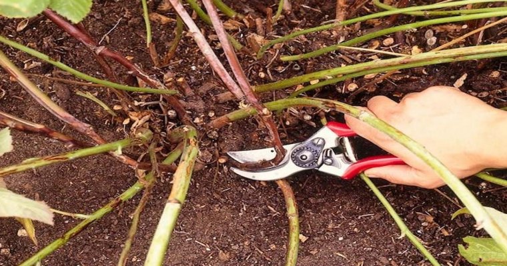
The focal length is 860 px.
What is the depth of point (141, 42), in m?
0.926
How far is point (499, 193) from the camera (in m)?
0.900
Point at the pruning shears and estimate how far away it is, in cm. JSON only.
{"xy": [314, 157], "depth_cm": 84.9}
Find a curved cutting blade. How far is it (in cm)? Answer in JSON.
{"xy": [271, 172], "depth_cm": 85.7}
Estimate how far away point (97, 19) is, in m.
0.937
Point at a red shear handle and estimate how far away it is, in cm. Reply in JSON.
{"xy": [370, 165], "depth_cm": 83.7}
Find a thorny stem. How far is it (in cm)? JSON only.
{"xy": [119, 60], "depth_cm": 79.1}
